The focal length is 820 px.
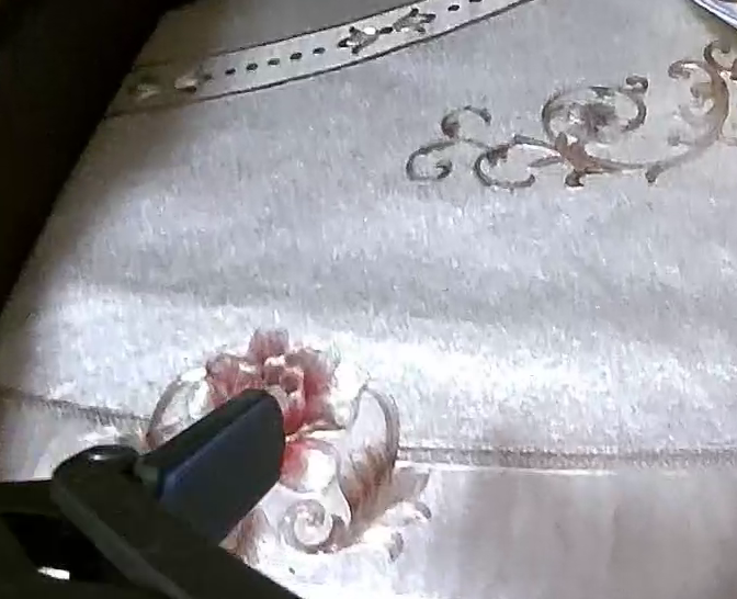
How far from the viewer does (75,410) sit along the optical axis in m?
0.28

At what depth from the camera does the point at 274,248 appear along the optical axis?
0.29 meters

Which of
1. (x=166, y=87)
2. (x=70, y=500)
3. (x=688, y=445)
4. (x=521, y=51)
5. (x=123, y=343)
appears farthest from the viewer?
(x=166, y=87)

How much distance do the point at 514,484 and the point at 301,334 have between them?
0.288ft

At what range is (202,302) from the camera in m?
0.29

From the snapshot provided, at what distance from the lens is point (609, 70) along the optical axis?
29.9 centimetres

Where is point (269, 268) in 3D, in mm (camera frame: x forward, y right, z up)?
(288, -35, 11)

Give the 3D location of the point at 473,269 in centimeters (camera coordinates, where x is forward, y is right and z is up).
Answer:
(26.6, 3.4, 1.0)

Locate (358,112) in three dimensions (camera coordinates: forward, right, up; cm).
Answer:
(32.3, -0.5, 7.4)

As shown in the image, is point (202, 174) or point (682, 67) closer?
point (682, 67)

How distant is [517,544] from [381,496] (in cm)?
4.2

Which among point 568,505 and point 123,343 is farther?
point 123,343

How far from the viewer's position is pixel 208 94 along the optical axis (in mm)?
353

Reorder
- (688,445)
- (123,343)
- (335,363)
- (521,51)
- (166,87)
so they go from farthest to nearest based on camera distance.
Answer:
(166,87) > (521,51) > (123,343) > (335,363) > (688,445)

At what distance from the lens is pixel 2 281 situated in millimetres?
317

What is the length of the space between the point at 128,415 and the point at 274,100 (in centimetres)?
14.8

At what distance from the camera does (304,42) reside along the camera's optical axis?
35.8 centimetres

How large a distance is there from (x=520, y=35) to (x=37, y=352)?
23.2 cm

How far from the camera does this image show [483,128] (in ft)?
0.98

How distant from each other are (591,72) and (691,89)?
0.04 m

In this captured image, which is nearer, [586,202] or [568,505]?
[568,505]

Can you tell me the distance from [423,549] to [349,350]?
70 mm

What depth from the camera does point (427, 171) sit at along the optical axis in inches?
11.61
